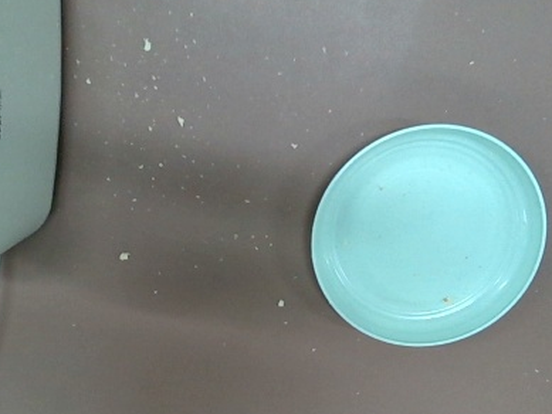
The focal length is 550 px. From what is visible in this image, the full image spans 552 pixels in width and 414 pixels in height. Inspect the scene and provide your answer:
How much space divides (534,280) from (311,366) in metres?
0.221

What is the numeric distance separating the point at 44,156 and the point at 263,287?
8.64 inches

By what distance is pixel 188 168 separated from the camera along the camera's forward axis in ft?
1.580

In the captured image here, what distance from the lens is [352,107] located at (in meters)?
0.470

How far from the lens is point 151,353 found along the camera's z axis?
20.64 inches

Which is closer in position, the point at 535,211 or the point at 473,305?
the point at 535,211

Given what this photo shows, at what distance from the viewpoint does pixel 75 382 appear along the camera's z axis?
532 mm

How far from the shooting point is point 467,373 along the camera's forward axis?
0.529 meters

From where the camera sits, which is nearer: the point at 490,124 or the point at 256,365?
the point at 490,124

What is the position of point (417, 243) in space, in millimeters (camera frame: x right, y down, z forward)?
(126, 33, 493)

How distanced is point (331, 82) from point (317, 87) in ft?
0.039

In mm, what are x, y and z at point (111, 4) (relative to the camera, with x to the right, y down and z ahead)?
(-132, -161, 450)

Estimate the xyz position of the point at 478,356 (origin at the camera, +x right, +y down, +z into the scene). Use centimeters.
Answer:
(19.5, 14.5, 52.4)

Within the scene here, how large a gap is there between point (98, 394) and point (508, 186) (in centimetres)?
43.4

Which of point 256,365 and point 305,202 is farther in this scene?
point 256,365

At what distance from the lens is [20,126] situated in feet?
1.258

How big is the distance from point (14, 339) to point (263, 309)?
9.74 inches

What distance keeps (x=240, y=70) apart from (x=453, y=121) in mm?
182

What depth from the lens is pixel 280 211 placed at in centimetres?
49.1

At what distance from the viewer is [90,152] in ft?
1.566

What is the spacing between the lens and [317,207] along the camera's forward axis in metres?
0.490
